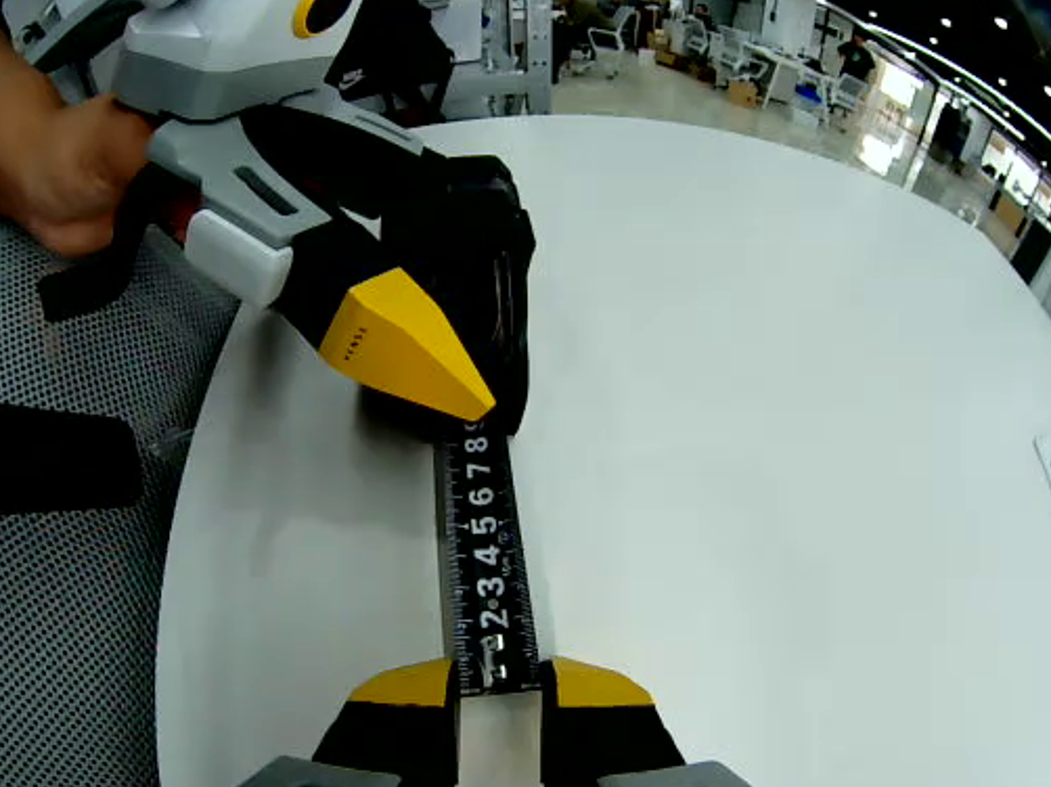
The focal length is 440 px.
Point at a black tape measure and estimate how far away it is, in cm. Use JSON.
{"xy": [488, 610], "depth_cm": 11.4}
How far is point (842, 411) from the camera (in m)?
0.165
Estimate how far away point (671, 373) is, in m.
0.179
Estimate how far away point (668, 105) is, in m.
2.415
